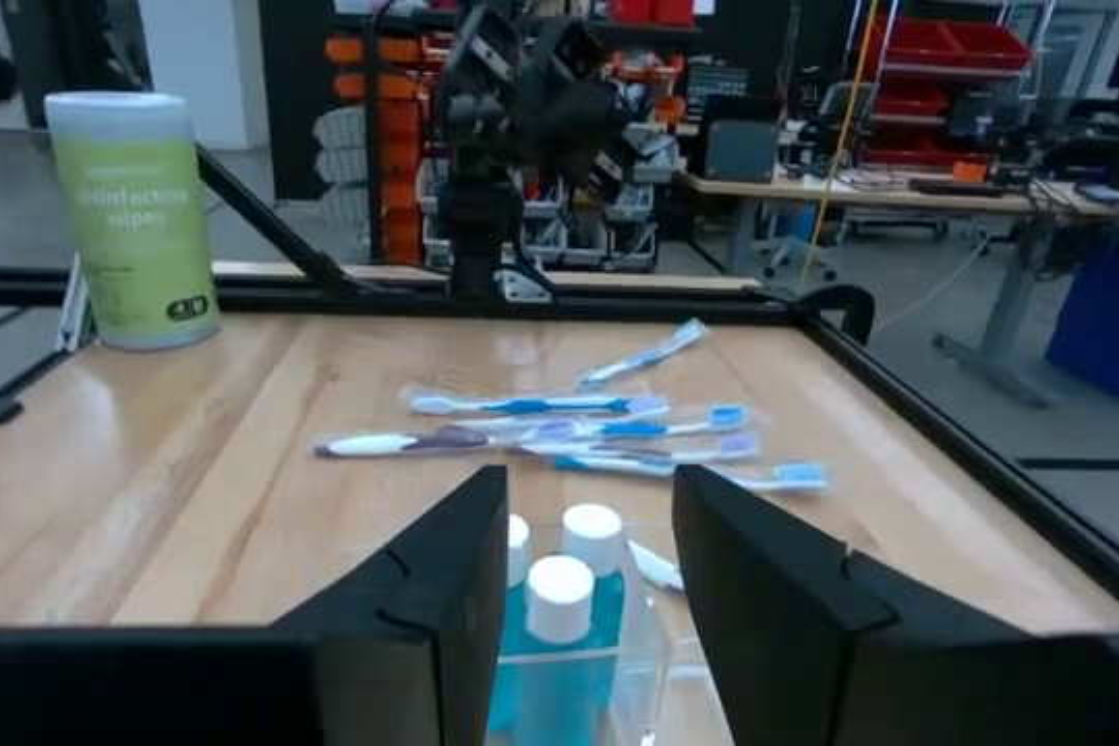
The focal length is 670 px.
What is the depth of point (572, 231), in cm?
236.8
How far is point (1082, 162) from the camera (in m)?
2.648
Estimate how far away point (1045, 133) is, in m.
2.740
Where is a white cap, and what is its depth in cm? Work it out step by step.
Location: (560, 581)
Edges: (560, 556), (560, 643)
Apparent size = 643 − 556 = 87 px
Actual size ≈ 2.9 cm
Distance from the camera = focal length × actual size ÷ apparent size = 670 × 2.9 ÷ 87 = 22.3 cm
